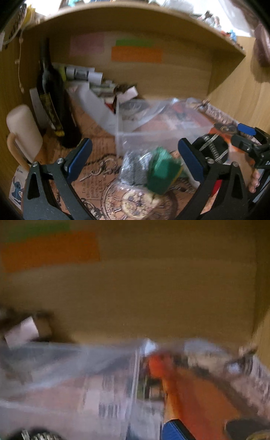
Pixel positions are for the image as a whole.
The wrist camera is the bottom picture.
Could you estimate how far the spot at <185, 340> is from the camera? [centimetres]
Estimated at 45.6 cm.

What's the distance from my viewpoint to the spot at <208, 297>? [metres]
It's about 0.428 m away.

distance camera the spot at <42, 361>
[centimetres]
36.6 cm.

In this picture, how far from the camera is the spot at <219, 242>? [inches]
I'd estimate 15.4 in.

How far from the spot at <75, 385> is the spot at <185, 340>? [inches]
Looks like 9.2 in.

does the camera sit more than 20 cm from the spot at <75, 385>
Yep

